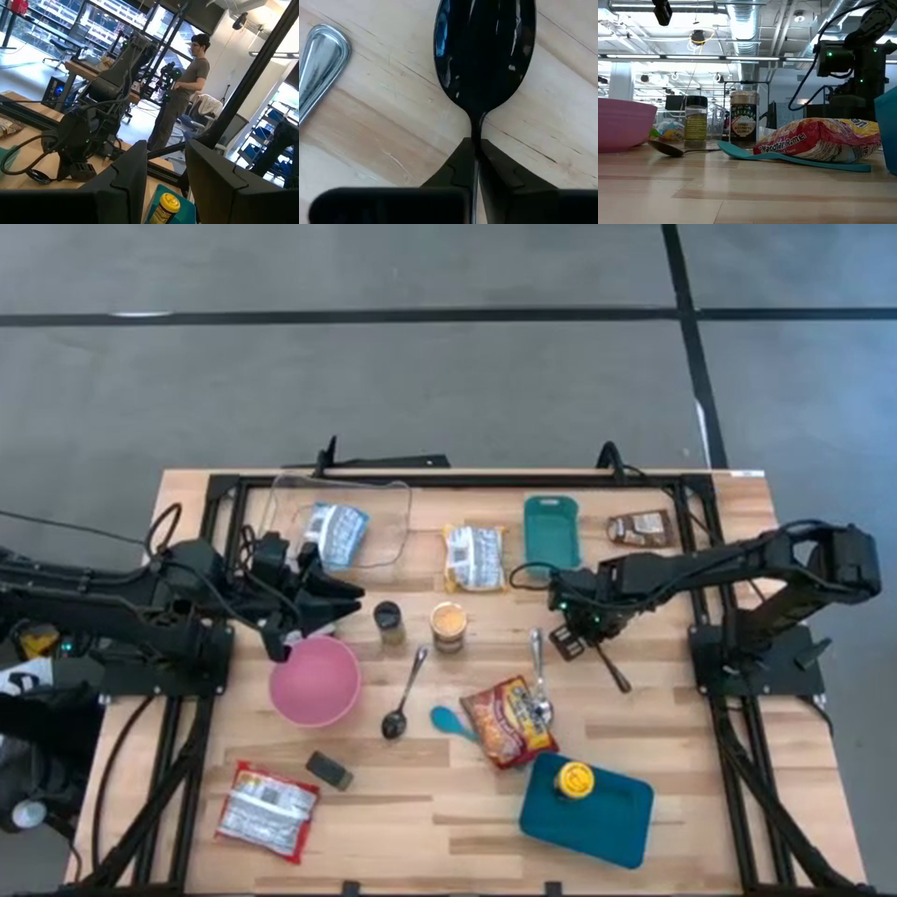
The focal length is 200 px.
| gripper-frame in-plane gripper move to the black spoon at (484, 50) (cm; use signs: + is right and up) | [+0.1, +5.1] |
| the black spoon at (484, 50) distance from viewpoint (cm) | 8.8 |
